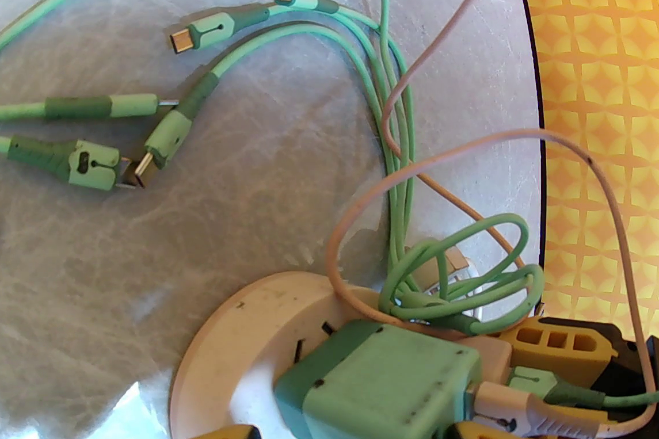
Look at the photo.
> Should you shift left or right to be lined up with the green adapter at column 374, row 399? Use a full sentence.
Relative to my fingers, the green adapter at column 374, row 399 is on my right.
